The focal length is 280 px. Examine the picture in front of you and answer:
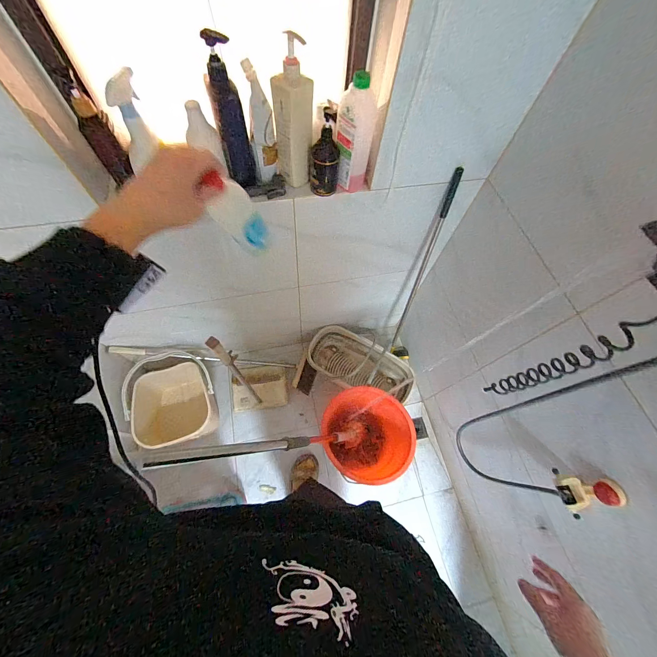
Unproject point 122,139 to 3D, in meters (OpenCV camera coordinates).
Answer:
(-0.444, -0.407, 0.611)

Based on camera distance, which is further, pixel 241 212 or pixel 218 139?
pixel 218 139

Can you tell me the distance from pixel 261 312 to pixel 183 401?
0.603 m

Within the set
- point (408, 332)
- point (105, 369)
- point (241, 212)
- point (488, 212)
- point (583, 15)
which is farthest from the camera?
point (408, 332)

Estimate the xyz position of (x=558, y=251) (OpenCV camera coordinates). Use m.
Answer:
(0.540, -0.179, 0.666)

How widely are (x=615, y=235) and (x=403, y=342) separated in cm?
108.8

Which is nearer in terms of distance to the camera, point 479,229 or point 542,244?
point 542,244

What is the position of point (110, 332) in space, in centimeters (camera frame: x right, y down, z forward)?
(-85.1, 1.5, 110.8)

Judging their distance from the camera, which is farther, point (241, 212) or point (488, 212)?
point (488, 212)

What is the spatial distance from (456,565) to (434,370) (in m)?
0.803

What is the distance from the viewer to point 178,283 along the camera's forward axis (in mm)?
1190

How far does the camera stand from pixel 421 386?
1.476 meters

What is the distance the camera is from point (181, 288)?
3.949ft

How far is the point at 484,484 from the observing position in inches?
42.47

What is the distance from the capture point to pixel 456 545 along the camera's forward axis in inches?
48.02

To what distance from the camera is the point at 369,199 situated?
1.089 m

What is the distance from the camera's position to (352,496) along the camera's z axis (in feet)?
4.162

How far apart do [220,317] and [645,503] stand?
56.43 inches

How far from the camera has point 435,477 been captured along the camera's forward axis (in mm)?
1326

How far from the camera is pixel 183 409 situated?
4.670 ft

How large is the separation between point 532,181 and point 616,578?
943mm

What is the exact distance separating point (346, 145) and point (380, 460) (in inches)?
47.26

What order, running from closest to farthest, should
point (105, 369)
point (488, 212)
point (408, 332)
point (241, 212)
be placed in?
1. point (241, 212)
2. point (488, 212)
3. point (105, 369)
4. point (408, 332)
